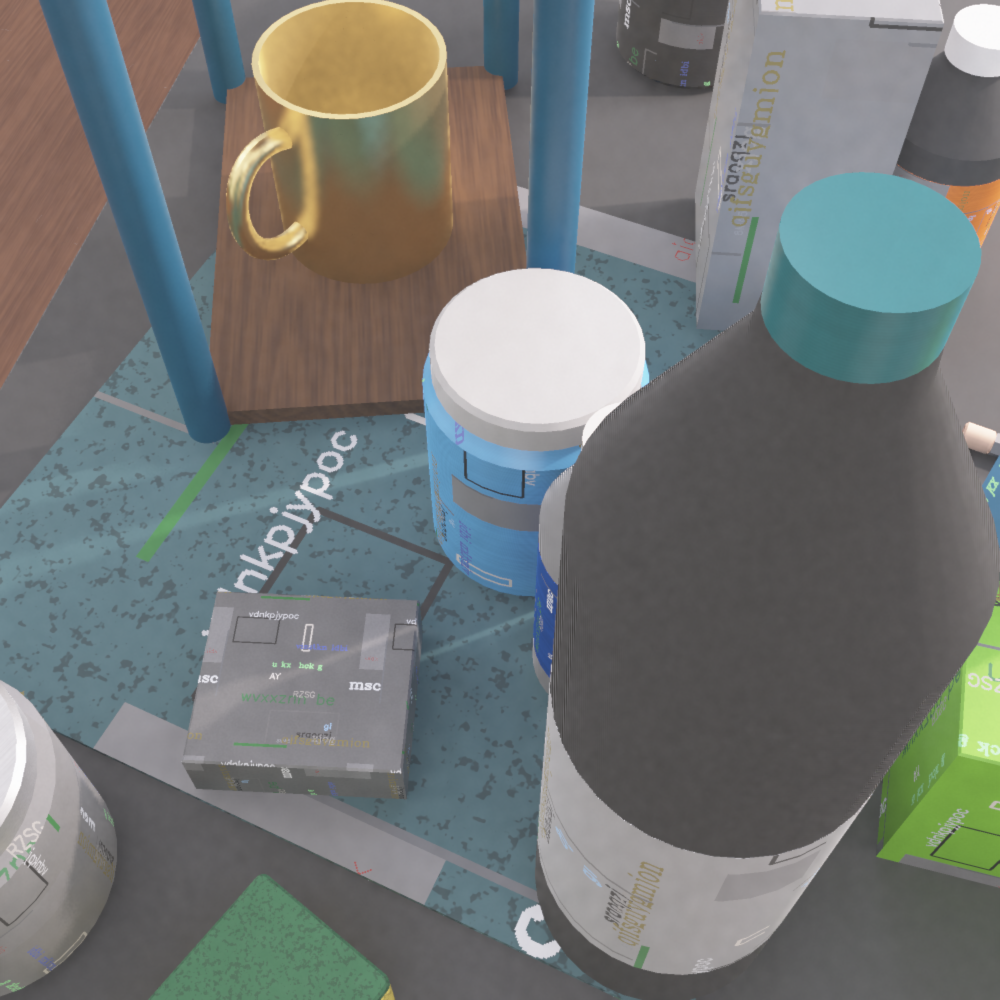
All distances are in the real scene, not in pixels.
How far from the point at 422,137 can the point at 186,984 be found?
1.162 feet

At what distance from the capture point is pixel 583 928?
0.384 metres

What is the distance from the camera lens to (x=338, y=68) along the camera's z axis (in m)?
0.585

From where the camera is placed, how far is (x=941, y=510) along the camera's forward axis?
0.211 m

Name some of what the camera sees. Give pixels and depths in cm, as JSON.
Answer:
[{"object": "bottle", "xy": [761, 595], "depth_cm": 21.3}, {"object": "box", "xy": [306, 696], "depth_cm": 45.0}]

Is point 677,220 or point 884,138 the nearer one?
point 884,138

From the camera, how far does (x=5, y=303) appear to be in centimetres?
141.6

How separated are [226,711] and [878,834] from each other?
245 millimetres

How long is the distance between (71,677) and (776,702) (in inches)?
13.57

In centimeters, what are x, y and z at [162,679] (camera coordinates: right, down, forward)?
(-13.4, 7.1, 48.4)

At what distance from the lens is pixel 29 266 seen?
145.0 cm

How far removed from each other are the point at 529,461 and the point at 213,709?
14.8cm

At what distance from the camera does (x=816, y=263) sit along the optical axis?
0.180 metres

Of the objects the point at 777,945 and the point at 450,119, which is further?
the point at 450,119

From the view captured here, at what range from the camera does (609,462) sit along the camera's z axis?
23.8 cm

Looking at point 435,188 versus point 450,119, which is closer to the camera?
point 435,188

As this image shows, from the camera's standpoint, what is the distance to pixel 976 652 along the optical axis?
38.5 cm

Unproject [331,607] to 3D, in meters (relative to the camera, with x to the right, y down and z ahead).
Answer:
(-0.065, 0.042, 0.471)
